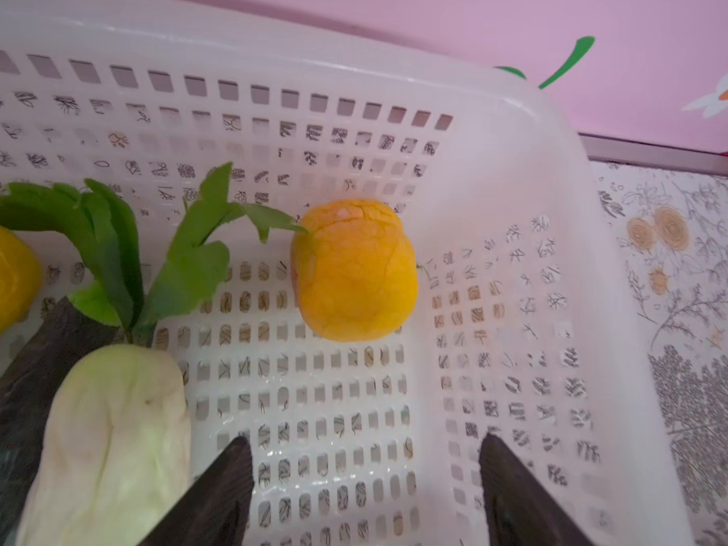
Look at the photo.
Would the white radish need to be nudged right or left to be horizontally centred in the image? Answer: right
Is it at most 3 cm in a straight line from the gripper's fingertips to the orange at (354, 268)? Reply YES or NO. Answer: NO
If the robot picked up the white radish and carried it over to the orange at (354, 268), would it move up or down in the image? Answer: up
